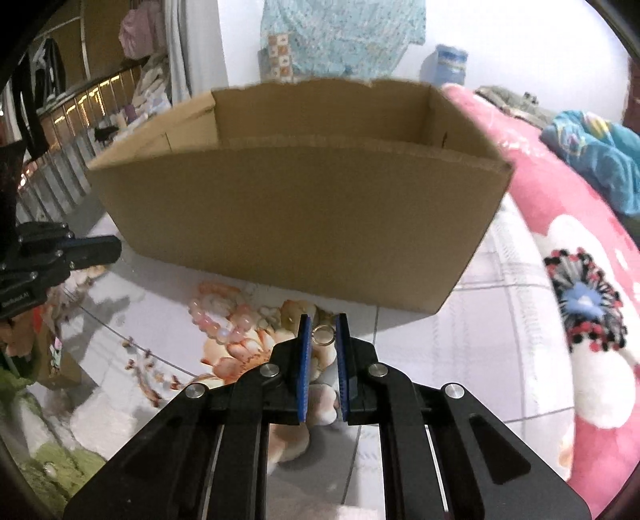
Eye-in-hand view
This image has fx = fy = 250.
The photo places point 366,220 at a depth of 105 mm.
Point 142,379 has a depth from the camera of 126 mm.
Point 307,150 appears at a camera distance of 83 mm.
The distance from the camera to point 199,244 is 155 mm.
The camera is separated from point 311,468 by 99 mm.
The distance between the lens and point 361,205 is 99 mm.
Seen from the camera, point 334,275 lies at a depth of 145 mm.
